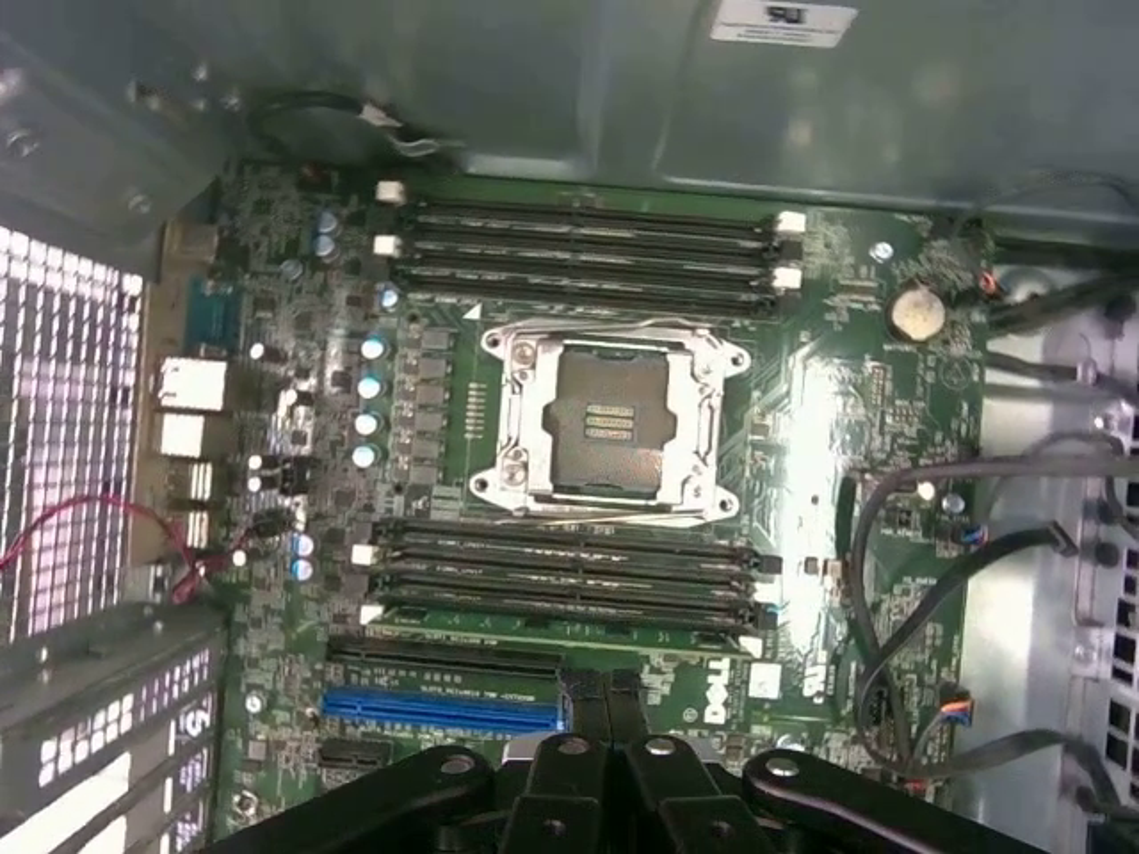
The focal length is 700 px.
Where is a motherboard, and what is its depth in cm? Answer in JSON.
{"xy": [559, 427], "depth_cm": 26.9}
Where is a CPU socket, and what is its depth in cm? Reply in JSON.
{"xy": [611, 408], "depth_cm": 26.9}
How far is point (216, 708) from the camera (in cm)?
27.1
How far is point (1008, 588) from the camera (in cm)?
28.4
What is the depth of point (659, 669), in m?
0.271
